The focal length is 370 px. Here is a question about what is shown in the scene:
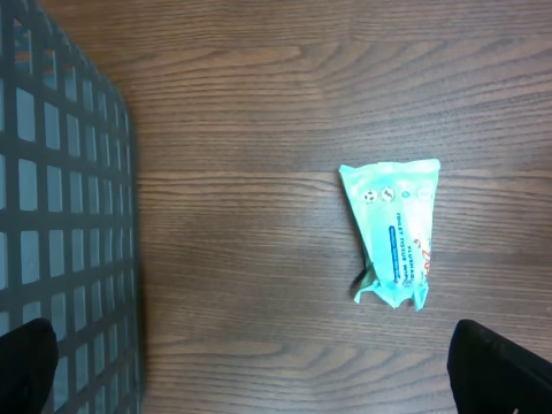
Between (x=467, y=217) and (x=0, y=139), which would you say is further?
(x=467, y=217)

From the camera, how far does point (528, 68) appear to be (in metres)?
0.347

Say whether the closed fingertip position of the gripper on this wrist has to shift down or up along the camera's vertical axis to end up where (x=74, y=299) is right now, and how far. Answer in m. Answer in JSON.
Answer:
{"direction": "down", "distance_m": 0.024}

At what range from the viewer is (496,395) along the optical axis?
0.081 meters

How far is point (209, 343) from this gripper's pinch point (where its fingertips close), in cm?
28.8

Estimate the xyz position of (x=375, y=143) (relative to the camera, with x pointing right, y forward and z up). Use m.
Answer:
(0.091, 0.354, 0.059)

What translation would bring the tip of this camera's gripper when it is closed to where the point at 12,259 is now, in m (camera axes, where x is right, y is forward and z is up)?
(-0.116, 0.071, 0.009)

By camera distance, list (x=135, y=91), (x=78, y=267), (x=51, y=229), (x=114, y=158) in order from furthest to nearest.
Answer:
(x=135, y=91) → (x=114, y=158) → (x=78, y=267) → (x=51, y=229)

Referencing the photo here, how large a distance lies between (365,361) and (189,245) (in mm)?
198

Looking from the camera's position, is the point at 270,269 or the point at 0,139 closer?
the point at 0,139

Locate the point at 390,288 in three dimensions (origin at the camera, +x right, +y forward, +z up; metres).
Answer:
(0.098, 0.329, -0.070)

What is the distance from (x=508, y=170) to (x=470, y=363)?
311mm

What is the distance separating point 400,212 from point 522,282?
0.415 feet

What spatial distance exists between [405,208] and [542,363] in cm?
26.1

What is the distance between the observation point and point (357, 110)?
356 mm

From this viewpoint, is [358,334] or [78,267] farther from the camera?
[358,334]

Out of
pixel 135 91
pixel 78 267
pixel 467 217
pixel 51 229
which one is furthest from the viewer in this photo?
pixel 135 91

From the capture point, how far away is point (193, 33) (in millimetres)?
371

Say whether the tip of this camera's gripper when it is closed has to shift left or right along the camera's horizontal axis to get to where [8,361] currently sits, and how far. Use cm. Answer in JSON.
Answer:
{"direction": "left", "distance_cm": 4.4}

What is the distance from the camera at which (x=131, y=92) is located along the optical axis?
37.4 centimetres

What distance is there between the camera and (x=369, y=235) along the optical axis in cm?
32.8

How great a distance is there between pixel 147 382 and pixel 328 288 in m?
0.204

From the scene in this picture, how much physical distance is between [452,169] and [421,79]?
0.285 feet

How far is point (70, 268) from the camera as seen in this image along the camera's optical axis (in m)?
0.220

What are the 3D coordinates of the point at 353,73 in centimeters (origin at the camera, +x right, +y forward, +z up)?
(7.2, 35.8, 12.6)

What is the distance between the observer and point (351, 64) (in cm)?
35.8

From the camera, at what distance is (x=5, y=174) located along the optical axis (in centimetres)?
16.5
